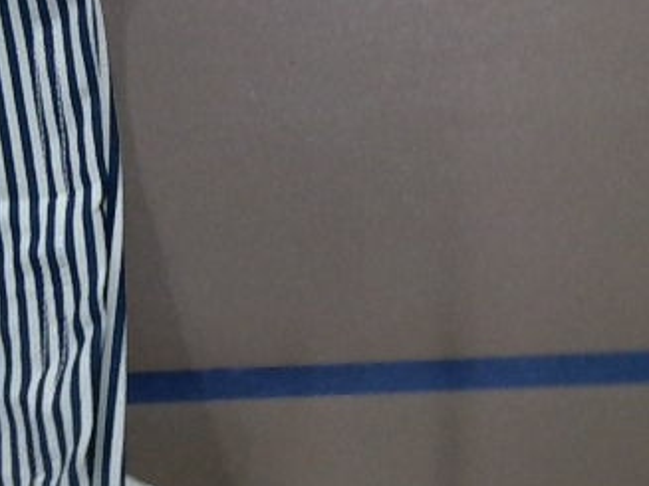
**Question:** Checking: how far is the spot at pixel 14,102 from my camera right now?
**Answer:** approx. 11.0 in

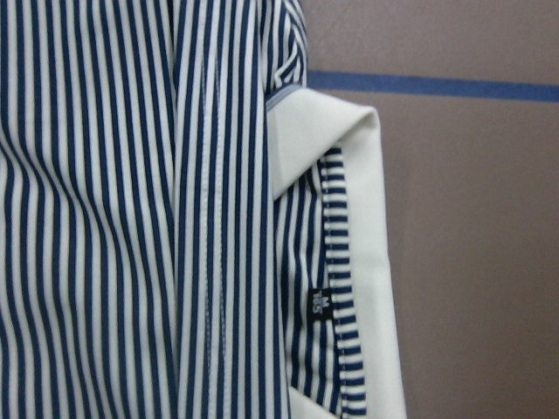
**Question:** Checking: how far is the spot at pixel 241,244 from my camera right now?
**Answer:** approx. 6.8 in

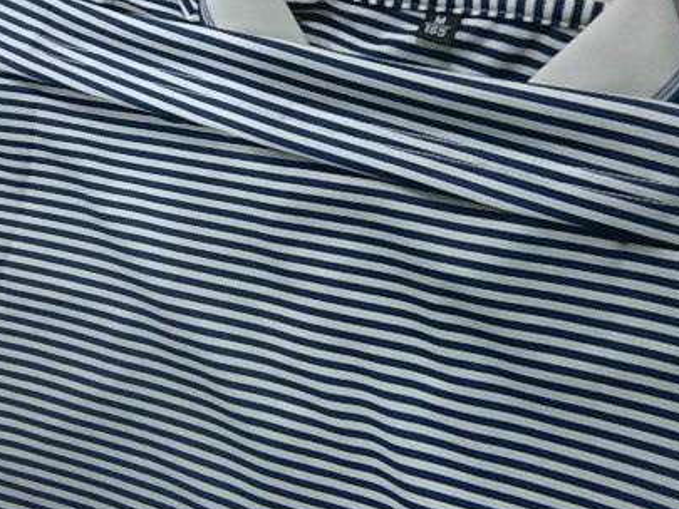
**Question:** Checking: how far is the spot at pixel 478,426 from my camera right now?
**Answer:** approx. 10.6 in

